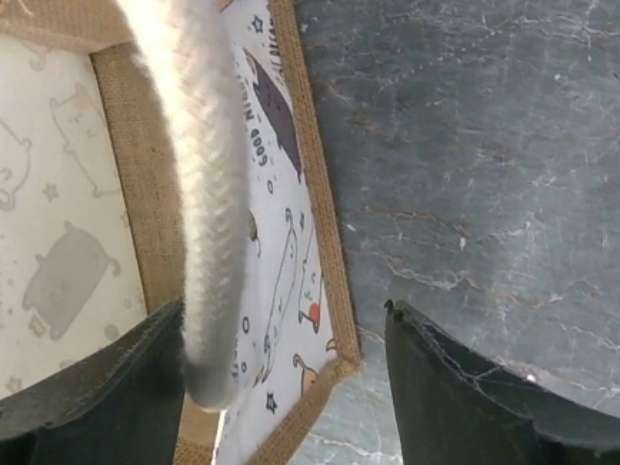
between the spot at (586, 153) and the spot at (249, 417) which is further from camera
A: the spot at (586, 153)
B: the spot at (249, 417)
A: the spot at (586, 153)
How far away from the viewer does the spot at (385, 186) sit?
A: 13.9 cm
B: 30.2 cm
B: 30.2 cm
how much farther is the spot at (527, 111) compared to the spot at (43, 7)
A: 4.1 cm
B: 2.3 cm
A: 4.1 cm
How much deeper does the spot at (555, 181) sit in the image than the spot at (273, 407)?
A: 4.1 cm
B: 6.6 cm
B: 6.6 cm
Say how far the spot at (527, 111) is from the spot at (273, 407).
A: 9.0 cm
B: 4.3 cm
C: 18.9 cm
C: 18.9 cm
